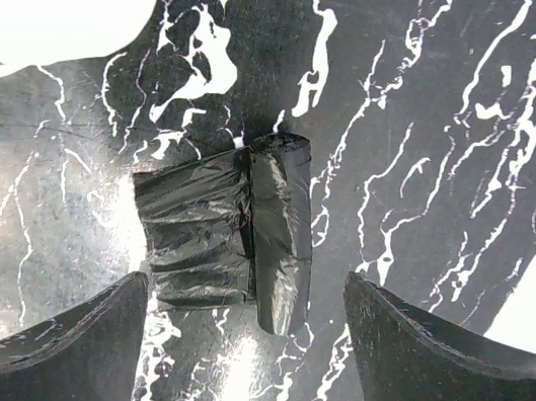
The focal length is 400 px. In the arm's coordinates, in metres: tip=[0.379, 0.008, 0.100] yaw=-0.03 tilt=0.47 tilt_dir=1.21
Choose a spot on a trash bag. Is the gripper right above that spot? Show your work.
Trash bag: at (225, 217)
Where the gripper would land: (225, 203)
Gap right in the picture ≈ 0.000 m
Gap up in the picture ≈ -0.009 m
Picture right, in the arm's axes = (cos(yaw), sin(yaw)) = (cos(-0.03), sin(-0.03)) = (1.000, -0.030)
Picture up, in the arm's axes = (-sin(yaw), cos(yaw)) = (0.030, 1.000)
Move = gap right × picture right + gap up × picture up = 0.000 × (1.000, -0.030) + (-0.009) × (0.030, 1.000) = (0.000, -0.009) m
Target = tip + move = (0.379, 0.008) + (0.000, -0.009) = (0.379, -0.001) m
Length of the move = √(0.000² + (-0.009)²) = 0.009 m
Lined up (within 0.02 m)? 0.009 < 0.02, so yes
